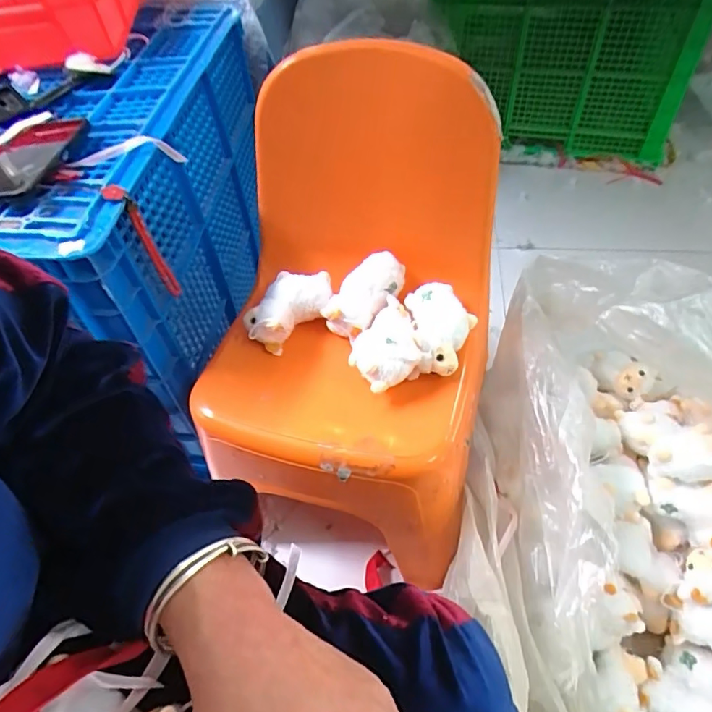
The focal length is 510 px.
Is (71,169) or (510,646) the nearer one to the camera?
(510,646)

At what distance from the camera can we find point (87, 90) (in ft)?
2.139

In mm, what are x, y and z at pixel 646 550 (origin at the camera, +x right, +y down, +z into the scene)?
(380, 254, 661)

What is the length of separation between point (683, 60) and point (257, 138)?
1.151 m

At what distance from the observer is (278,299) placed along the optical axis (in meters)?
0.645

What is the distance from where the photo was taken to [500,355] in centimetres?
78.4

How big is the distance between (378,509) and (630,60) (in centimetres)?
129.6

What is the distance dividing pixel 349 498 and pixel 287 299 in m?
0.255

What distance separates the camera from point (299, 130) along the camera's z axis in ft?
2.213

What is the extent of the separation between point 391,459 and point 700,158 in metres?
1.462

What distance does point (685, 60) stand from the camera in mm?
1250

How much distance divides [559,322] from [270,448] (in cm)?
54.4

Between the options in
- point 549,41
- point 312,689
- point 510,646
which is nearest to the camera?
point 312,689

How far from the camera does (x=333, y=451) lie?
543 mm

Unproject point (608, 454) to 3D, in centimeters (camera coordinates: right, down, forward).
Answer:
(35.9, 14.1, 72.0)

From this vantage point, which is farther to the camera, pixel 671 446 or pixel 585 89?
pixel 585 89

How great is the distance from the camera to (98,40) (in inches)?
26.20

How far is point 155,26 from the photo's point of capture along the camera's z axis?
2.495 feet

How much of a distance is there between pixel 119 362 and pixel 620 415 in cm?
69.3

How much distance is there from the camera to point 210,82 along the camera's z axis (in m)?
0.682

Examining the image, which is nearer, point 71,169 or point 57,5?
point 71,169

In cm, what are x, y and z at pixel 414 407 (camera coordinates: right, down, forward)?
(6.8, 6.0, 59.2)

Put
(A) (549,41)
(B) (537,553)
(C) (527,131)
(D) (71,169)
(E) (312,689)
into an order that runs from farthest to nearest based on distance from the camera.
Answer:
(C) (527,131) → (A) (549,41) → (B) (537,553) → (D) (71,169) → (E) (312,689)
